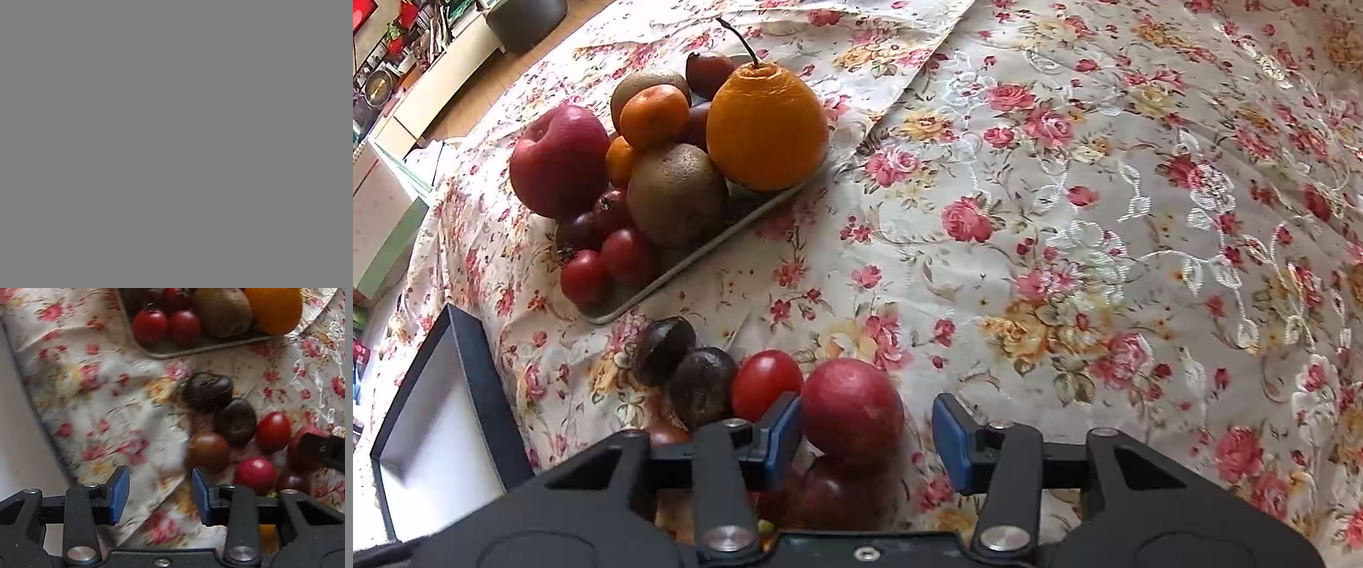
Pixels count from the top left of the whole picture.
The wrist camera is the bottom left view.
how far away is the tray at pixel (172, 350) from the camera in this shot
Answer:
24.3 centimeters
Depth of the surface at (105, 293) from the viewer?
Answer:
23.9 centimeters
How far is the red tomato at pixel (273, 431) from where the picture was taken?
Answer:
21.5 centimeters
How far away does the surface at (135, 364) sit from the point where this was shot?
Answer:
22.4 centimeters
